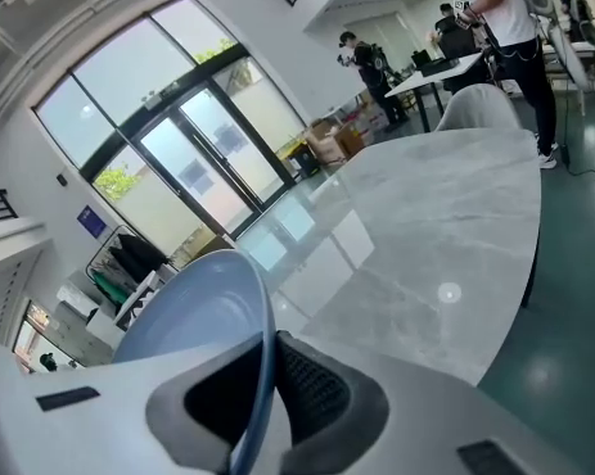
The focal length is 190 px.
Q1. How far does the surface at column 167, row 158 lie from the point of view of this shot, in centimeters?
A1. 252

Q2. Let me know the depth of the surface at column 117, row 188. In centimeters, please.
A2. 223

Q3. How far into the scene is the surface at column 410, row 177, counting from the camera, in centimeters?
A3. 45

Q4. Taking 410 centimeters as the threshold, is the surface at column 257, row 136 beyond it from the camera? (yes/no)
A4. no

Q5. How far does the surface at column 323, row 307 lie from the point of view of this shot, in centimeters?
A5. 34

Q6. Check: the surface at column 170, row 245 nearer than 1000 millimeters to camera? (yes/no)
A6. no

